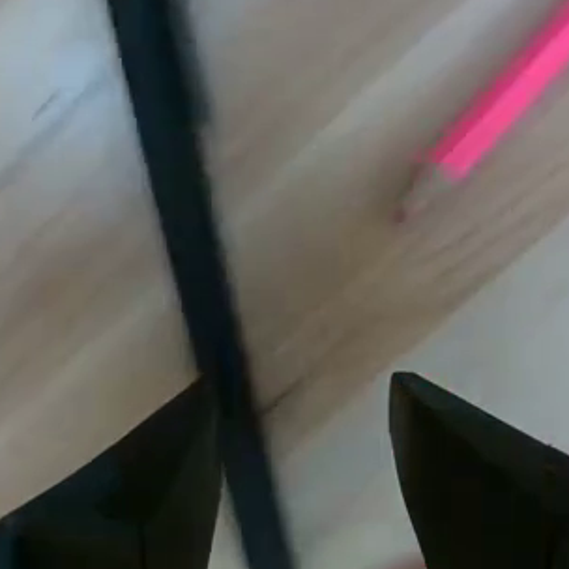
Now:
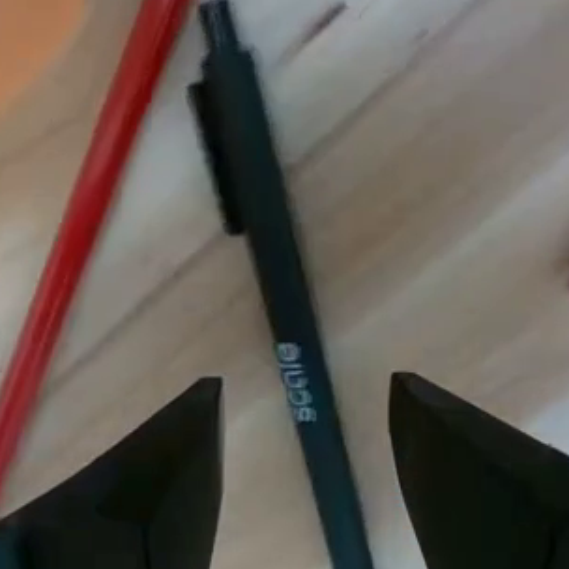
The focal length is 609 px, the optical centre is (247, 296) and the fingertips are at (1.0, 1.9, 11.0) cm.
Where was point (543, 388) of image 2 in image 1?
[384, 344]
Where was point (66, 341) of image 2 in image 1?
out of view
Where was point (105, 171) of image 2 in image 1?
out of view
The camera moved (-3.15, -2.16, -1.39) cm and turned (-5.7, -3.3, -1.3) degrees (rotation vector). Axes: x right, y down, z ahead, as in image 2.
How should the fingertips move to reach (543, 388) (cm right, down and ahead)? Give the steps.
Match in image 1: (384, 344)
Lens distortion: small
Without the rotation = (384, 344) rotated by (5.7, 3.3, 1.3) degrees = (420, 287)
Disparity in x = 420 - 543 = -123 px
Pixels from centre = 420 - 247 = 173 px
Depth = (focal length · move right - pixels from centre · move ahead) / disparity = (609 · (-3.15) - 173 · (-1.39)) / (-123) = (-1918.35 - (-240.47)) / (-123) = -1677.88 / (-123) = 13.6 cm
Right of the camera = (x - centre x) · depth / focal length = (543 - 247) · 13.6 / 609 = 6.6 cm
Down from the camera = (y - centre y) · depth / focal length = (388 - 296) · 13.6 / 609 = 2.1 cm
Offset = (right, down, depth) - fingertips = (6.6, 2.1, 13.6) - (1.0, 1.9, 11.0) = (5.6, 0.2, 2.6) cm
Would closing now pinch that exact spot? no
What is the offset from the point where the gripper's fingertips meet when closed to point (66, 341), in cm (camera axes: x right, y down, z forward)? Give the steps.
Match in image 1: out of view, so can't triangulate
Estimated depth ≈ 13.0 cm
Right of the camera = (x - centre x) · depth / focal length = (66 - 247) · 13.0 / 609 = -3.9 cm
Down from the camera = (y - centre y) · depth / focal length = (341 - 296) · 13.0 / 609 = 1.0 cm
Offset = (right, down, depth) - fingertips = (-3.9, 1.0, 13.0) - (1.0, 1.9, 11.0) = (-4.9, -0.9, 2.0) cm
Would closing now pinch that exact spot? no
